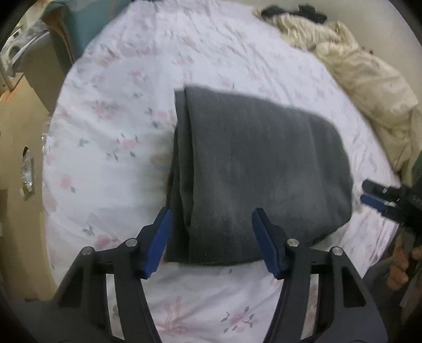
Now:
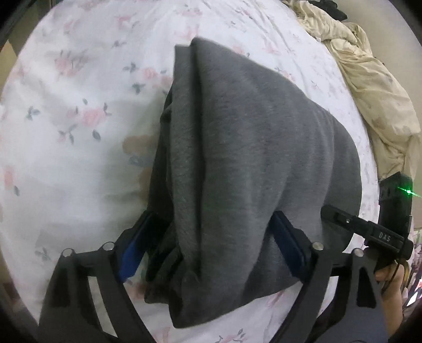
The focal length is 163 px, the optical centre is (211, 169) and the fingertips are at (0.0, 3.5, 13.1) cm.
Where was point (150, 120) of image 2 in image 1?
[167, 144]
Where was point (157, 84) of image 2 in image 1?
[167, 120]
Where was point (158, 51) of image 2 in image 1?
[165, 97]
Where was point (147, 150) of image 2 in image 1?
[165, 162]
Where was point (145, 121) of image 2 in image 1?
[163, 145]
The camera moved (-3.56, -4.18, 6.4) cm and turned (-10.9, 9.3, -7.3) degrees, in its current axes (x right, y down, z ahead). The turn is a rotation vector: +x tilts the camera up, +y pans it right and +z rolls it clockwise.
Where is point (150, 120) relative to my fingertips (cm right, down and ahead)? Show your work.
Match in image 1: (167, 144)
Lens distortion: small
Without the rotation = (167, 144) rotated by (10.9, -9.3, 7.3) degrees = (140, 100)
Disparity in y = 100 - 120 = -20 px
Pixels from centre = 100 - 169 = -69 px
Depth = (focal length * move down - pixels from centre * move ahead) / disparity = (163 * (-4.18) - (-69) * 6.4) / (-20) = (-681.34 - (-441.6)) / (-20) = -239.74 / (-20) = 12.0 cm
Right of the camera ≈ -4.8 cm
Down from the camera ≈ -3.9 cm
Offset = (right, down, depth) - fingertips = (-4.8, -3.9, 12.0) - (0.0, 3.5, 13.1) = (-4.8, -7.4, -1.1) cm
Between the fingers? no
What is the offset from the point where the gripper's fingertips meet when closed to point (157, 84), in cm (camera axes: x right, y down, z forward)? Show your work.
Match in image 1: (167, 120)
Lens distortion: too large to triangulate
Depth by eye ≈ 13.6 cm
Right of the camera ≈ -5.2 cm
Down from the camera ≈ -8.3 cm
Offset = (right, down, depth) - fingertips = (-5.2, -8.3, 13.6) - (0.0, 3.5, 13.1) = (-5.2, -11.8, 0.5) cm
Between the fingers? no
